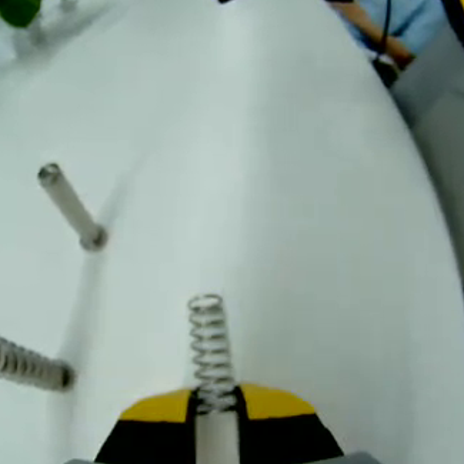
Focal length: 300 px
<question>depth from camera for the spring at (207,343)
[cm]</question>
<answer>13.2 centimetres</answer>
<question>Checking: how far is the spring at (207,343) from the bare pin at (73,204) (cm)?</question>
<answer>9.1 centimetres</answer>
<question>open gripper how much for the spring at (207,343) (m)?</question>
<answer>0.017 metres</answer>
